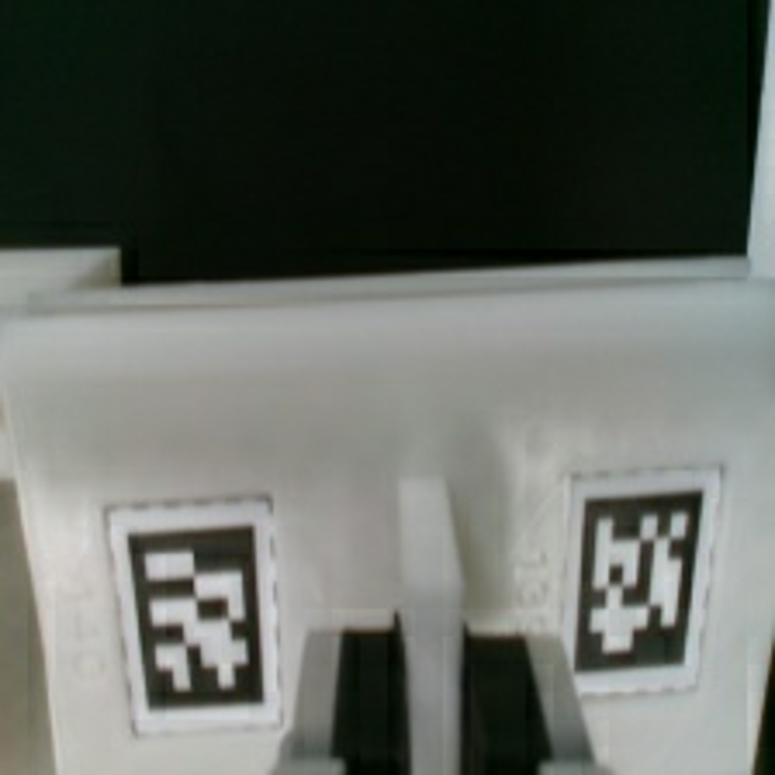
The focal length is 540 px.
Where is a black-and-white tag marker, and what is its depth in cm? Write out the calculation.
Pixel: (198, 596)
Edges: (122, 622), (274, 611)
Size in pixels = sqrt((274 - 122)**2 + (622 - 611)**2) = 152 px
Physical size ~ 3.3 cm
Depth = focal length * physical size / size in pixels = 540 * 3.3 / 152 = 11.7 cm
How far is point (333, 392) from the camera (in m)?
0.11
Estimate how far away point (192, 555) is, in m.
0.12
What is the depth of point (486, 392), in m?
0.11
